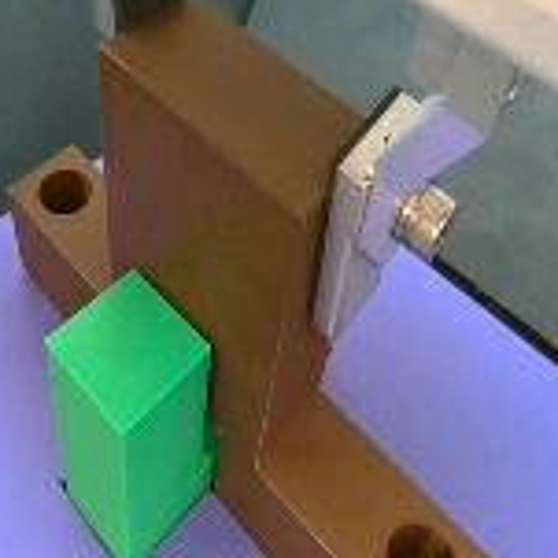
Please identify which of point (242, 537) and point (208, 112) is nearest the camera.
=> Point (208, 112), I think.
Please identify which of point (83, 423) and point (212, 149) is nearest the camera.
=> Point (212, 149), I think.
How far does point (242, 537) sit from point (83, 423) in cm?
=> Somewhere around 6.1 cm.
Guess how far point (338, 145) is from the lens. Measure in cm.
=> Depth: 12.2 cm.
